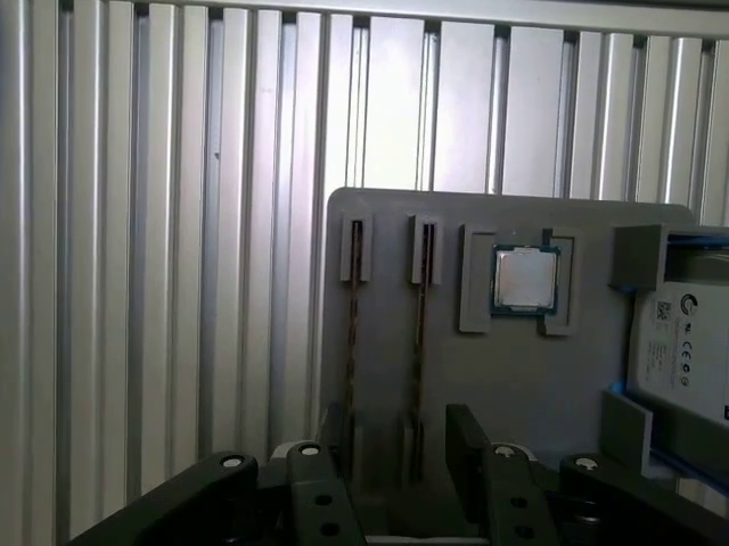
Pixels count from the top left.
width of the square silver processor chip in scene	33mm
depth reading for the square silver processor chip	237mm
